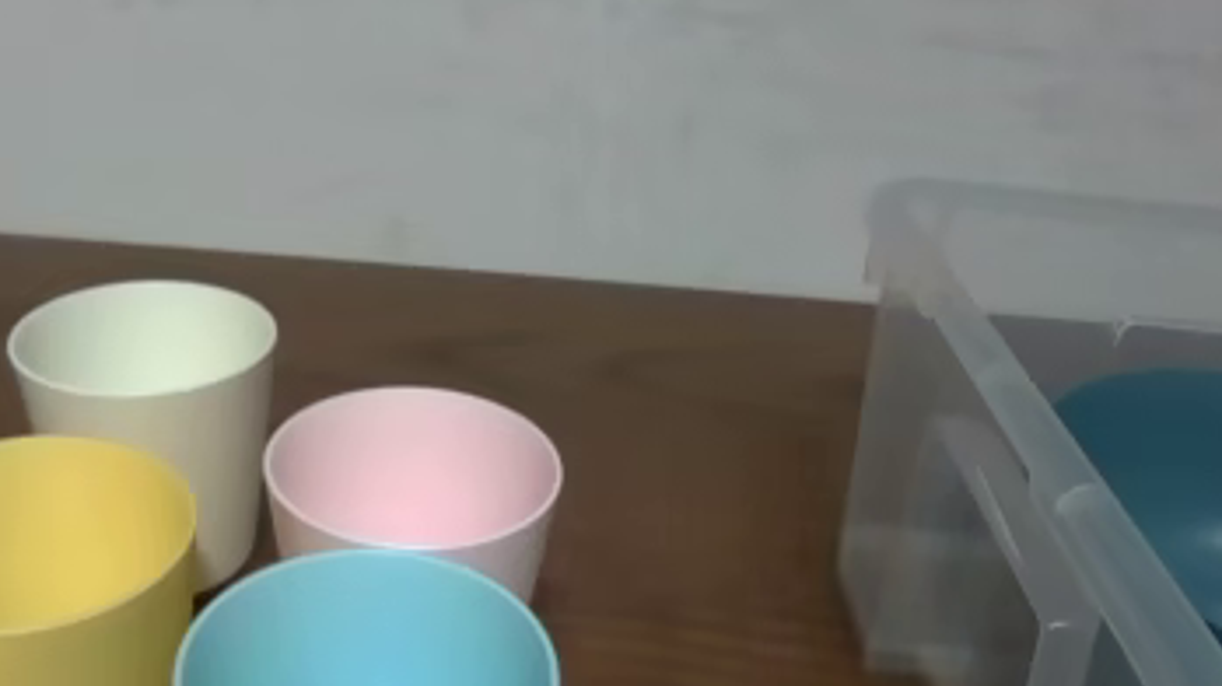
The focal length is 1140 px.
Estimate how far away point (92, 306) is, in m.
0.38
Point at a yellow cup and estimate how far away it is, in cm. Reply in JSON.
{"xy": [15, 551], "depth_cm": 31.3}
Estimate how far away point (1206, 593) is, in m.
0.38
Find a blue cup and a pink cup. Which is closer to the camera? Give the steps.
Blue cup: at (365, 666), depth ≈ 27.9 cm
Pink cup: at (404, 467), depth ≈ 36.9 cm
Compare the depths: 27.9 < 36.9
Answer: blue cup
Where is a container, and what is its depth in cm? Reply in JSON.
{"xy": [1059, 292], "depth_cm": 36.8}
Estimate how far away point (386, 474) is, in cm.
36.7
